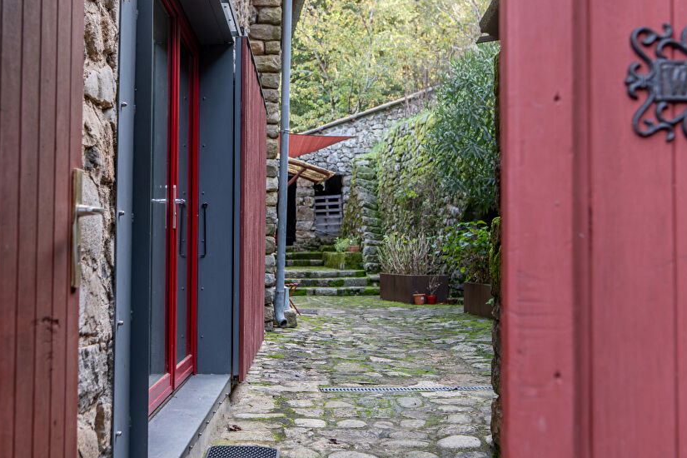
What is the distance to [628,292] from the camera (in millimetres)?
1304

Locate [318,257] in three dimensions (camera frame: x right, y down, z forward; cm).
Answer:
(-58, 62, 1521)

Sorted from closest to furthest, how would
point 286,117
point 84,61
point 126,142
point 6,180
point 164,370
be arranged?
1. point 6,180
2. point 84,61
3. point 126,142
4. point 164,370
5. point 286,117

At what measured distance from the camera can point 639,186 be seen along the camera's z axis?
4.28 feet

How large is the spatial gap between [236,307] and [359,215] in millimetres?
10598

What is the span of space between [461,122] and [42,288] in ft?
30.9

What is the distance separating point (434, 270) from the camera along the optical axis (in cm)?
1158

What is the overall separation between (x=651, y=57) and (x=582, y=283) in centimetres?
43

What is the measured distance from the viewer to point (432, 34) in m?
19.3

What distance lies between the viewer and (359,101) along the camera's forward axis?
21.9 metres

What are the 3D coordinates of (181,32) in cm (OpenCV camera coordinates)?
(-95, -115, 400)

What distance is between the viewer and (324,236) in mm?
17186

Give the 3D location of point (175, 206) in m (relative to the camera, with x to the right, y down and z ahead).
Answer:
(-0.95, -0.13, 3.86)

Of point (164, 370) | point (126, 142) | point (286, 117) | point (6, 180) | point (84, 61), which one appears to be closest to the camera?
point (6, 180)

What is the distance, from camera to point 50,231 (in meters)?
1.41

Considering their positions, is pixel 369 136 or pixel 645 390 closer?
pixel 645 390

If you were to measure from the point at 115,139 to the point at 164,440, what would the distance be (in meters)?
1.41

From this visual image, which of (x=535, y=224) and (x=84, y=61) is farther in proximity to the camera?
(x=84, y=61)

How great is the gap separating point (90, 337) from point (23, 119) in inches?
29.6

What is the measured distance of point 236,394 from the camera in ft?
15.4

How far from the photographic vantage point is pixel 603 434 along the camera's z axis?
4.23 ft

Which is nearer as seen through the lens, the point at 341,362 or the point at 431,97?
the point at 341,362

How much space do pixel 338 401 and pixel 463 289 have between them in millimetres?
6067
